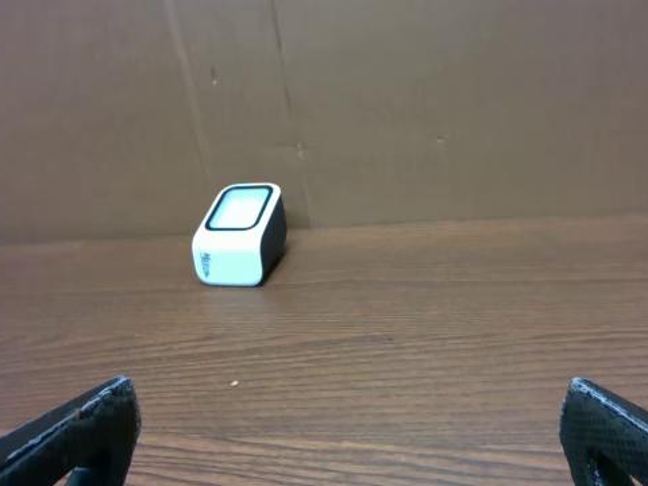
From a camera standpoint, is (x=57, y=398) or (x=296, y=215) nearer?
(x=57, y=398)

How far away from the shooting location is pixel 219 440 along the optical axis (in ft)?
1.068

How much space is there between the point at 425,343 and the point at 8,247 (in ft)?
2.417

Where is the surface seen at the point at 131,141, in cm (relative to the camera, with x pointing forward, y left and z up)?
(66.8, 28.6, 15.2)

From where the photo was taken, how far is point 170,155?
665 millimetres

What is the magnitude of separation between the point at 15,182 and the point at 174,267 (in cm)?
36.7

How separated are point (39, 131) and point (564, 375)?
0.775 meters

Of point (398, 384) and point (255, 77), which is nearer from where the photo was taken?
point (398, 384)

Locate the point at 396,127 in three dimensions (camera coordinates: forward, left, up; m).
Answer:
(0.577, -0.097, 0.153)

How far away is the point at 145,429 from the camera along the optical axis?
34.7cm

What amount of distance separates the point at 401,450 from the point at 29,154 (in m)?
0.729

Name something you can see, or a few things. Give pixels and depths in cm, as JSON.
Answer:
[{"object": "brown cardboard wall", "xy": [459, 108], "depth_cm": 55.0}]

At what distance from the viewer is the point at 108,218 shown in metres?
0.738

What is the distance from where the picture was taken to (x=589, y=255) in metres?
0.476

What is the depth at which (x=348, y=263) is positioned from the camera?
542 mm

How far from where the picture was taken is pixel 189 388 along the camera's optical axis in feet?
1.254

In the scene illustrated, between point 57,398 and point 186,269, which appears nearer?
point 57,398

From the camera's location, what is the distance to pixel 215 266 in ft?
1.729
